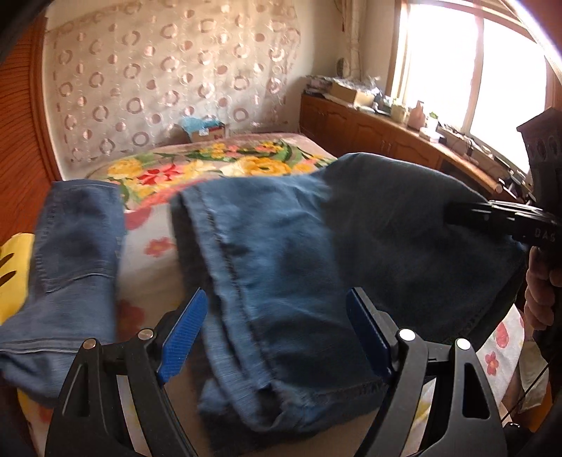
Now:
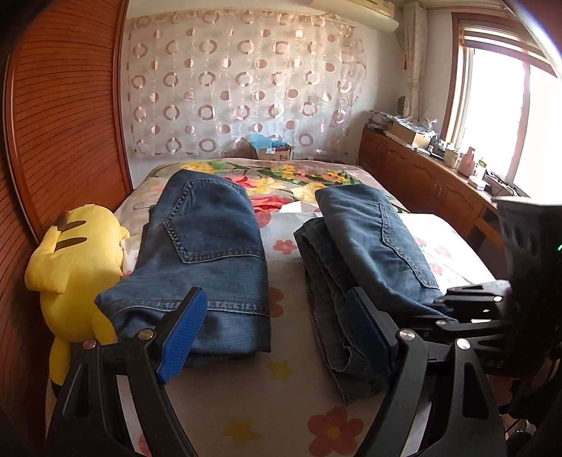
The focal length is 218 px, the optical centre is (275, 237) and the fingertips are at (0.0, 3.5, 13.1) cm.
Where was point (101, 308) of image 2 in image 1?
out of view
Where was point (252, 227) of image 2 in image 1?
[103, 236]
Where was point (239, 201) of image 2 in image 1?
[96, 205]
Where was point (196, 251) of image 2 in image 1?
[53, 277]
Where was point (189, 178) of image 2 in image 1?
[57, 191]
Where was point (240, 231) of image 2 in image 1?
[87, 244]
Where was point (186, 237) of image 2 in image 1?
[48, 262]
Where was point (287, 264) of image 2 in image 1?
[157, 271]
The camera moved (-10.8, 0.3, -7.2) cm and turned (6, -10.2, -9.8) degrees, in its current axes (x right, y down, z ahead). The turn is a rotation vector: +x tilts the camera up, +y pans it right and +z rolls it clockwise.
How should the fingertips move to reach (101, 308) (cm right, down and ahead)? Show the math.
Match in image 1: out of view, so can't triangulate
Depth ~ 12.9 cm
Right of the camera ~ -14.3 cm
Down from the camera ~ 5.8 cm
Offset = (right, down, depth) - fingertips = (-14.3, 5.8, 12.9) - (0.0, 3.5, 13.1) = (-14.3, 2.3, -0.2) cm
If I closed now, would that point be between the fingertips? no
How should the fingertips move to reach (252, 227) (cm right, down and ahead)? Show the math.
Match in image 1: (103, 236)
Lens distortion: too large to triangulate
Depth ~ 26.3 cm
Right of the camera = (x - centre x) * depth / focal length = (252 - 275) * 26.3 / 218 = -2.8 cm
Down from the camera = (y - centre y) * depth / focal length = (227 - 237) * 26.3 / 218 = -1.2 cm
Offset = (right, down, depth) - fingertips = (-2.8, -1.2, 26.3) - (0.0, 3.5, 13.1) = (-2.8, -4.7, 13.2) cm
If I closed now, would that point be between the fingertips? no
